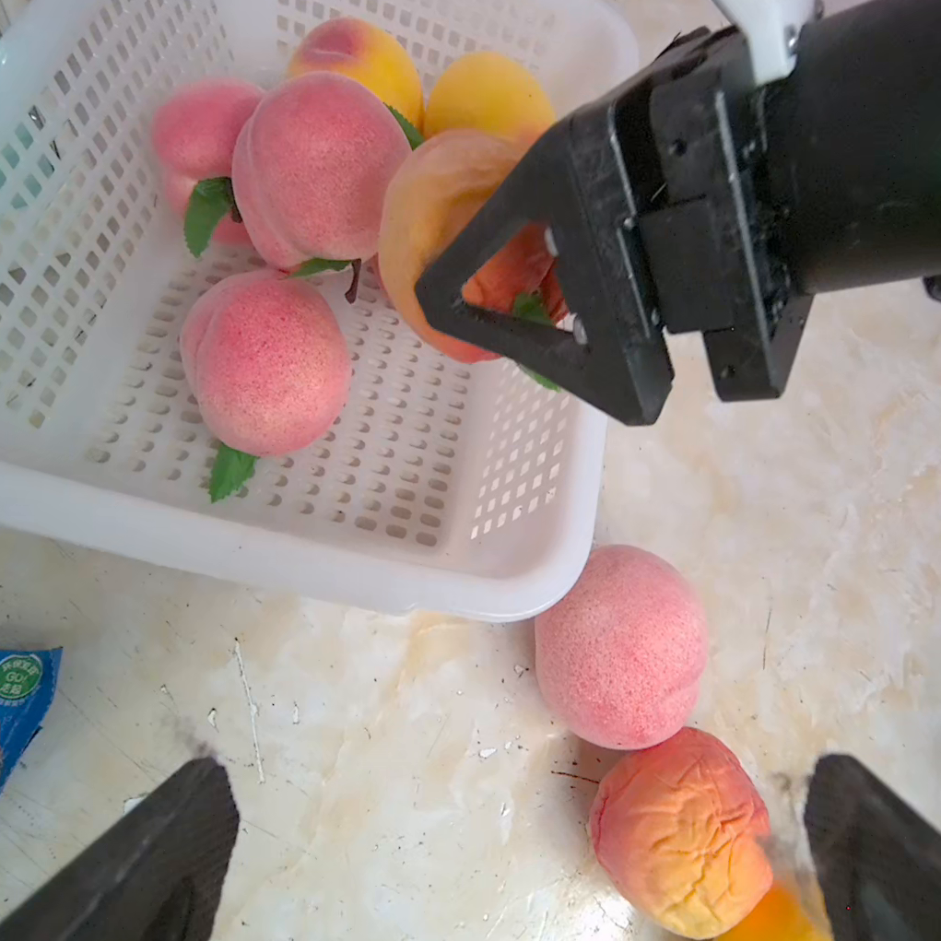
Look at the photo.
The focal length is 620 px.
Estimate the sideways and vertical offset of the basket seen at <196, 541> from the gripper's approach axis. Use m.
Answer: To center the basket seen at <196, 541> on the tool axis, the gripper moves 0.098 metres to the left and 0.024 metres down.
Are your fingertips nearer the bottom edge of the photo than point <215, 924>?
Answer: No.
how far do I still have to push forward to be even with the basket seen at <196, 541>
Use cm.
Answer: 9.7 centimetres from the fingertips.
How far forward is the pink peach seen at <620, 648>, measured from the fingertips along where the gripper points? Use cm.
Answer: 12.8 centimetres or so.
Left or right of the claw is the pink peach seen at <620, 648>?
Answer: The answer is right.
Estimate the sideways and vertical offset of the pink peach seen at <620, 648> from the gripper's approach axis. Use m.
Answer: Shift 0.045 metres to the right and 0.095 metres down.
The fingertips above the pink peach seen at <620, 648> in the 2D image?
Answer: No.
